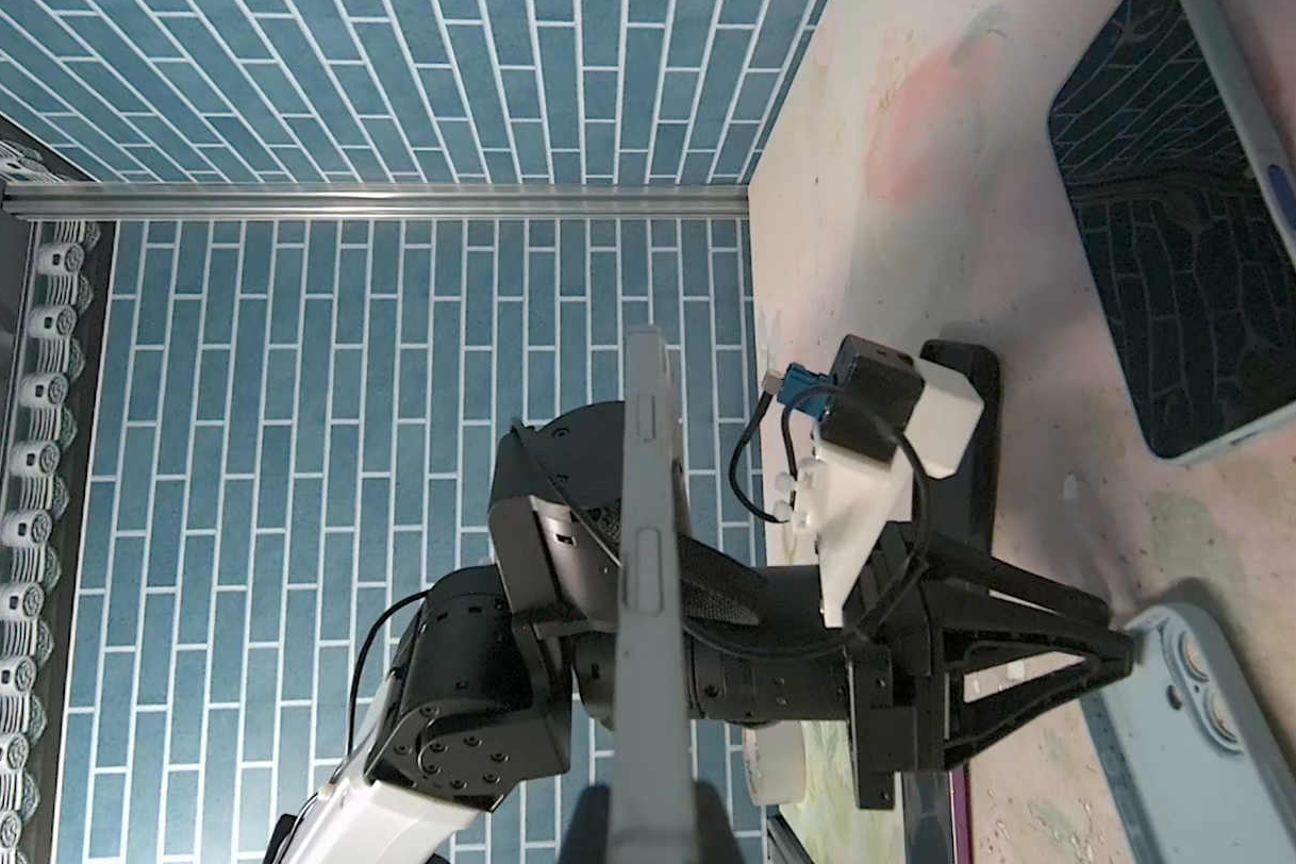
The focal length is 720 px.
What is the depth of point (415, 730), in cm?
24.4
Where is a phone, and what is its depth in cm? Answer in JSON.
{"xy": [1235, 322], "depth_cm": 21.6}
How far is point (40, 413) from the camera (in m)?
0.872
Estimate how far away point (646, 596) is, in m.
0.093
